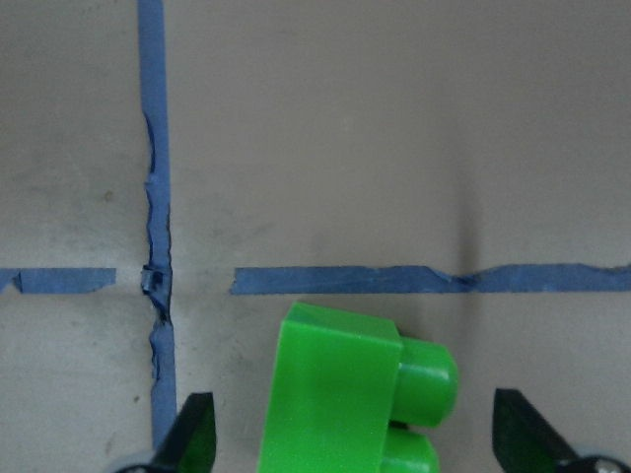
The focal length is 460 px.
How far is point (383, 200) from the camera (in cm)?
16.8
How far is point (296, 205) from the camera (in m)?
0.171
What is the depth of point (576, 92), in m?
0.162
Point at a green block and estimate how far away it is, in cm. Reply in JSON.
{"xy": [349, 376], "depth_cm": 13.8}
